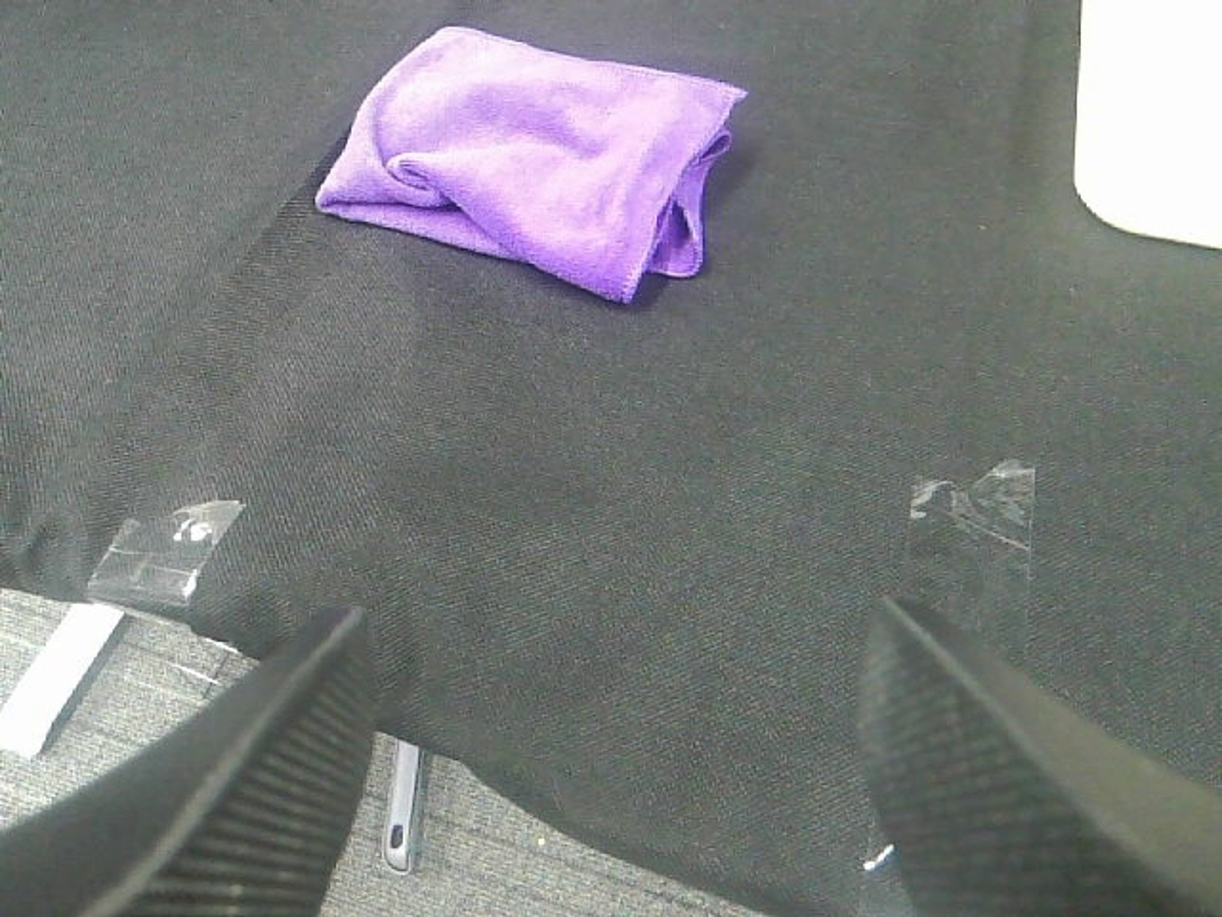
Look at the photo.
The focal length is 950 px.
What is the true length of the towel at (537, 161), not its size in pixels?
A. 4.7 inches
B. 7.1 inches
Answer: B.
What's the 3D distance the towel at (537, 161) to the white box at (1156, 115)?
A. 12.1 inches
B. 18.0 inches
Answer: A.
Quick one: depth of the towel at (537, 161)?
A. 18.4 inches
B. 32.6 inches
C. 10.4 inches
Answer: A.
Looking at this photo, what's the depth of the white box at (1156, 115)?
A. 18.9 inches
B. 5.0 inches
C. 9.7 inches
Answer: A.
